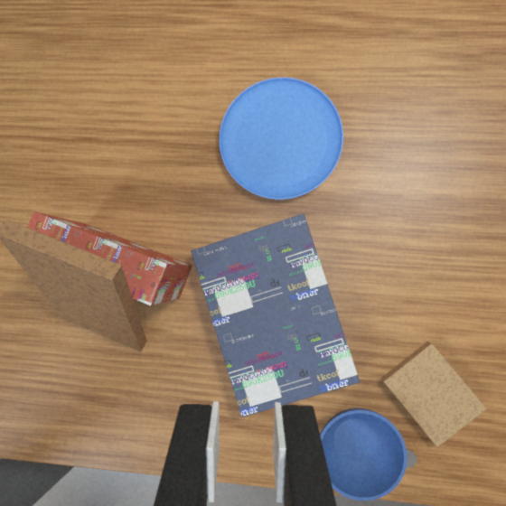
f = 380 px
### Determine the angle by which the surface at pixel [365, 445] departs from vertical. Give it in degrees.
90°

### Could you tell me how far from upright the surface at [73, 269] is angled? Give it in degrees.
32°

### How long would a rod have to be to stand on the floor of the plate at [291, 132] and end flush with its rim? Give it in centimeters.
0.9 cm

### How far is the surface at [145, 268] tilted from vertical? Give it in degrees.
90°

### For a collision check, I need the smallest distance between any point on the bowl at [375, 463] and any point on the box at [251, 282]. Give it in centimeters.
2.2 cm

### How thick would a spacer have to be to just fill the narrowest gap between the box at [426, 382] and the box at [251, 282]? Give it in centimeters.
2.7 cm

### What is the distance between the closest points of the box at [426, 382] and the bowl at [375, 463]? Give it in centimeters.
2.4 cm

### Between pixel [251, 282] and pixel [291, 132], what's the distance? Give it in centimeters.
17.4 cm

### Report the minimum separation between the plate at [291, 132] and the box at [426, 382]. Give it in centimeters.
20.2 cm

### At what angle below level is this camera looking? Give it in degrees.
85°

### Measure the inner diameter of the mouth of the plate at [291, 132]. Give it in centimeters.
13.3 cm

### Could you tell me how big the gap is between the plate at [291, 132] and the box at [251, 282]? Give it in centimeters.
2.2 cm

